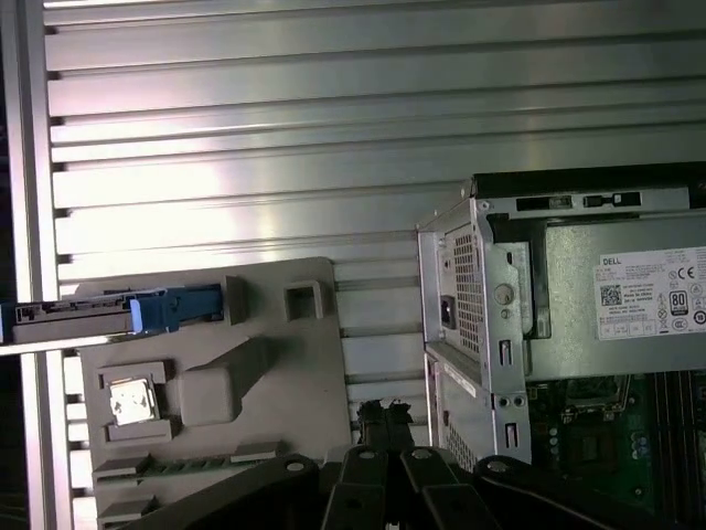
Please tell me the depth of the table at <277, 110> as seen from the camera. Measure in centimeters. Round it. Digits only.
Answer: 37
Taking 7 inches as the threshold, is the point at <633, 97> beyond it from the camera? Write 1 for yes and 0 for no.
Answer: 1
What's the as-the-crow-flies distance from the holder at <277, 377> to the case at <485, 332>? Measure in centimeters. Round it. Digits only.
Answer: 21
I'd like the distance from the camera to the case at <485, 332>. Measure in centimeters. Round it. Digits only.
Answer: 20
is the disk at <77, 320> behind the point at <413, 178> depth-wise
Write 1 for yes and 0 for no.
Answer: 0
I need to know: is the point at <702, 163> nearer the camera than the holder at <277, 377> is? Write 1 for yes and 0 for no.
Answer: 1
